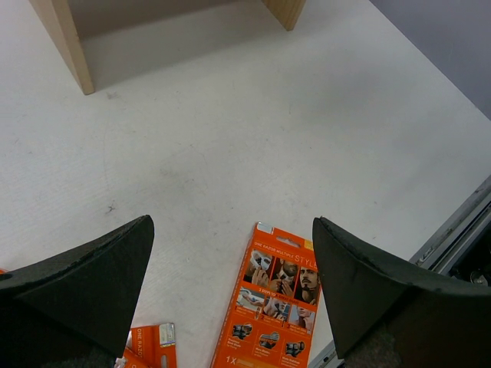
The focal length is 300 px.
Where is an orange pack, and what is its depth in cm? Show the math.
Pixel: (270, 318)
Edges: (232, 294), (315, 318)
Span in the image = sqrt((315 - 232)^2 + (318 - 294)^2) = 86 px
Real span ≈ 10.0 cm
Distance from the camera = focal length * real span / span in the image = 300 * 10.0 / 86 = 34.9 cm
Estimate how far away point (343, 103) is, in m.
0.531
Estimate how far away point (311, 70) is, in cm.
54.5
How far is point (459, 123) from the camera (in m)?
0.585
